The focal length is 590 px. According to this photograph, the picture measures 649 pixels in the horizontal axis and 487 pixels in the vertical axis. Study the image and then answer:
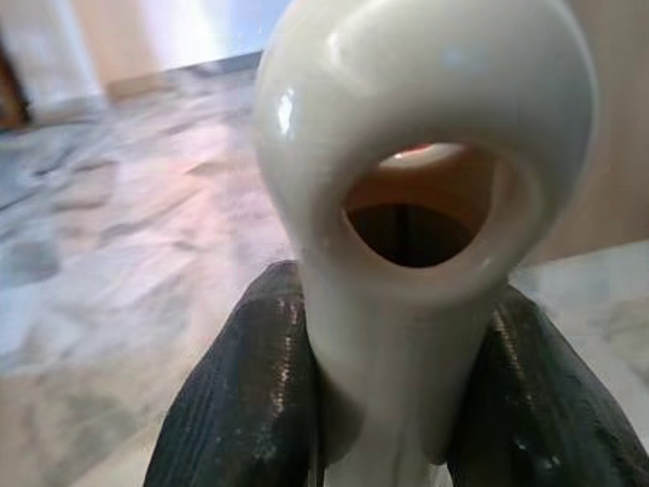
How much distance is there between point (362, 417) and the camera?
0.071 meters

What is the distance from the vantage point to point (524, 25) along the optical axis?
0.220 ft

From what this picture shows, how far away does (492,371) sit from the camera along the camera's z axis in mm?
74

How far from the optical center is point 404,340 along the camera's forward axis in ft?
0.200

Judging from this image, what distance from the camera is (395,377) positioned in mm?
65

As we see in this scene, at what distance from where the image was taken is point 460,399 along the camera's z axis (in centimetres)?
7.5

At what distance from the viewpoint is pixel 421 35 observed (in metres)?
0.066
